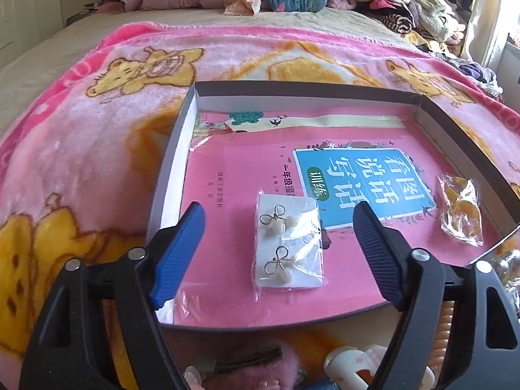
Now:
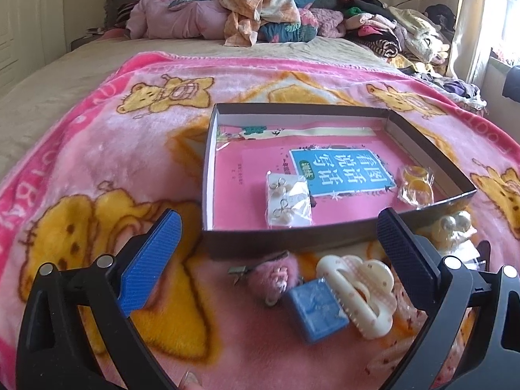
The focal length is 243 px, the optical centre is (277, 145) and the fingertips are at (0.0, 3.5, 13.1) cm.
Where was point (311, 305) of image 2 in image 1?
out of view
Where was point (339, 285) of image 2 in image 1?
out of view
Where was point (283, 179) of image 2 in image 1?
[282, 207]
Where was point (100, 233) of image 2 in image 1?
[38, 275]
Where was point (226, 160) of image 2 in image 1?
[202, 166]
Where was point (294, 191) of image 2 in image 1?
[298, 230]
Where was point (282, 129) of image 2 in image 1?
[285, 117]
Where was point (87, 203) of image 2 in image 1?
[28, 228]
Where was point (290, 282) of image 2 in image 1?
out of view
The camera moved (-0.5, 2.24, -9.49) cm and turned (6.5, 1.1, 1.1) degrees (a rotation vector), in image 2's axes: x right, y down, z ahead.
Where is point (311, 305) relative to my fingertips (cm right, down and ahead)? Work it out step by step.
Same point in image 1: out of view, so can't triangulate
Depth ≈ 13.1 cm
Right of the camera ≈ 2.2 cm
Down from the camera ≈ 10.4 cm
Offset = (right, down, depth) - fingertips = (2.2, 10.4, 13.1) - (0.0, 3.5, 13.1) = (2.2, 6.9, 0.0) cm
Would the fingertips close on that exact spot? no
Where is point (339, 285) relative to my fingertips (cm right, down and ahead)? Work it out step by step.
Same point in image 1: out of view, so can't triangulate
Depth ≈ 14.2 cm
Right of the camera ≈ 4.3 cm
Down from the camera ≈ 9.6 cm
Offset = (right, down, depth) - fingertips = (4.3, 9.6, 14.2) - (0.0, 3.5, 13.1) = (4.3, 6.1, 1.1) cm
Would the fingertips close on that exact spot? no
